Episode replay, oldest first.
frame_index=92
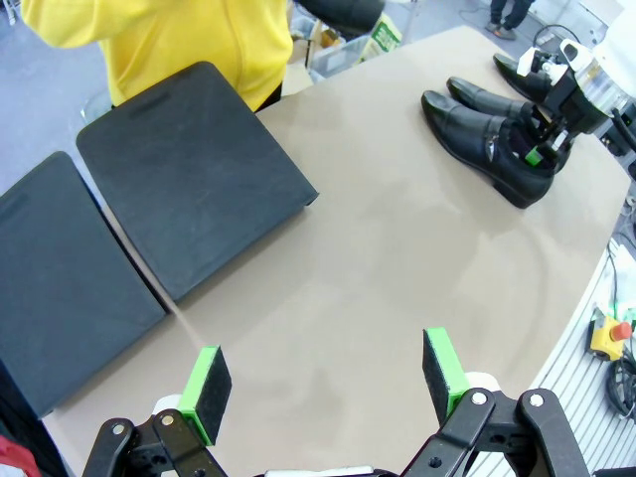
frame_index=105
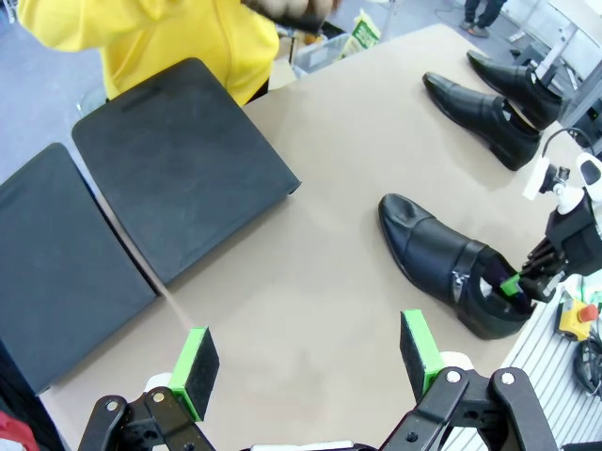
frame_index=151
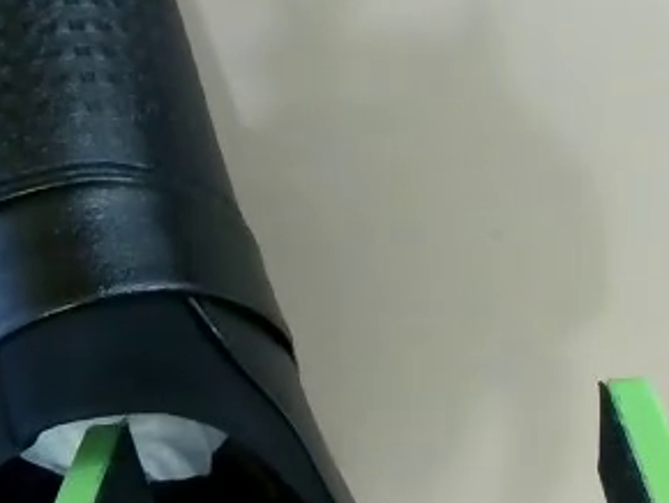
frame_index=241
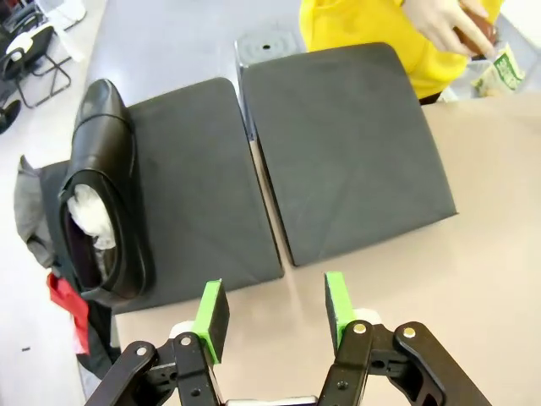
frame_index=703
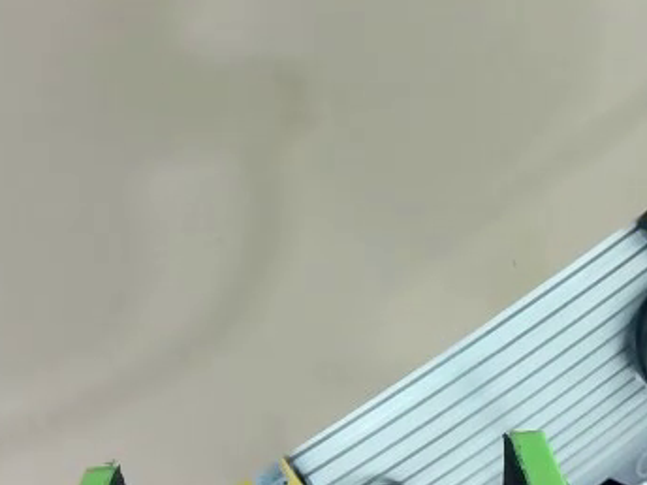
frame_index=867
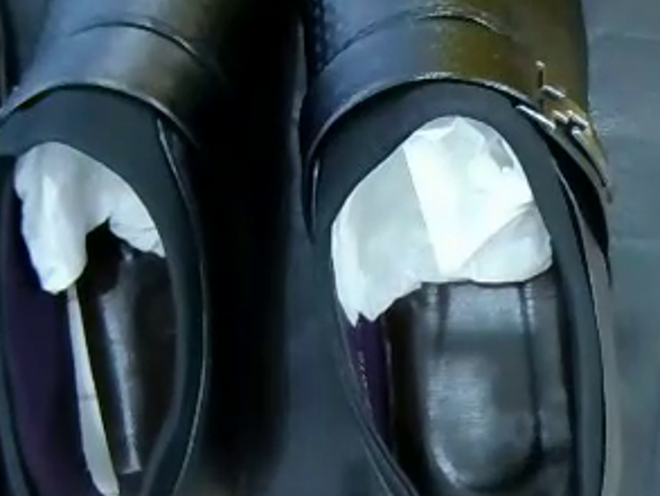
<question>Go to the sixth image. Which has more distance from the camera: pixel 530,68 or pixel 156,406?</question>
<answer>pixel 156,406</answer>
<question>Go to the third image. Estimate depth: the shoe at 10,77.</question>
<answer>roughly 14.9 centimeters</answer>
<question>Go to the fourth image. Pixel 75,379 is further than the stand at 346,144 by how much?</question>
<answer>roughly 81.0 centimeters</answer>
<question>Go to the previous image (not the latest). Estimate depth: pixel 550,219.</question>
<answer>roughly 40.3 centimeters</answer>
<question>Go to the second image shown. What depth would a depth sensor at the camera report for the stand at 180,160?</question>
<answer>roughly 40.5 centimeters</answer>
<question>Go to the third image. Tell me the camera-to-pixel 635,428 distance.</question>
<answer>roughly 12.0 centimeters</answer>
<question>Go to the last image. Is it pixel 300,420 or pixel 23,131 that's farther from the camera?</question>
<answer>pixel 300,420</answer>
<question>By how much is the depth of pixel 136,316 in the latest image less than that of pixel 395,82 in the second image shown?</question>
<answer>38.3 centimeters</answer>
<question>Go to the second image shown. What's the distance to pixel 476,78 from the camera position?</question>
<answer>roughly 69.9 centimeters</answer>
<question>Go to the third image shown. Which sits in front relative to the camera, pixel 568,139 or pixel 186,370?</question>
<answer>pixel 186,370</answer>
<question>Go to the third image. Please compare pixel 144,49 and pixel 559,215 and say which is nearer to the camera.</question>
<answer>pixel 144,49</answer>
